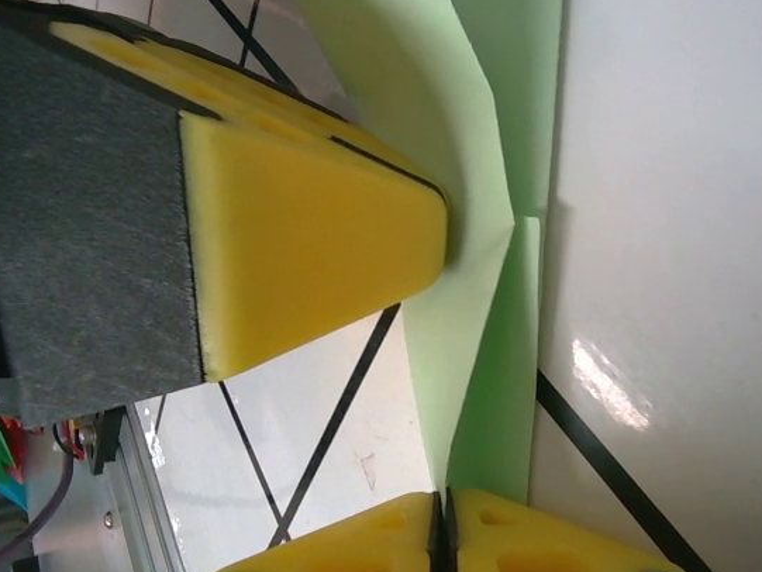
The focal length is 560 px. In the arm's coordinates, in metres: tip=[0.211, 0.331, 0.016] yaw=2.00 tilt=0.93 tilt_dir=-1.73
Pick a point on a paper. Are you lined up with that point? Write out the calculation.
Paper: at (388, 30)
Spot straight below the gripper: (482, 507)
Error right in the picture ≈ -0.007 m
Error up in the picture ≈ 0.085 m
Picture right, in the arm's axes = (cos(yaw), sin(yaw)) = (cos(2.00), sin(2.00)) = (-0.416, 0.909)
Picture up, in the arm's axes = (-sin(yaw), cos(yaw)) = (-0.909, -0.416)
Move = error right * picture right + error up * picture up = -0.007 * (-0.416, 0.909) + 0.085 * (-0.909, -0.416) = (-0.074, -0.042) m
Goal = tip + move = (0.211, 0.331) + (-0.074, -0.042) = (0.137, 0.289) m
Length of the move = sqrt((-0.074)^2 + (-0.042)^2) = 0.085 m
Lined up (within 0.02 m)? 0.085 >= 0.02, so no
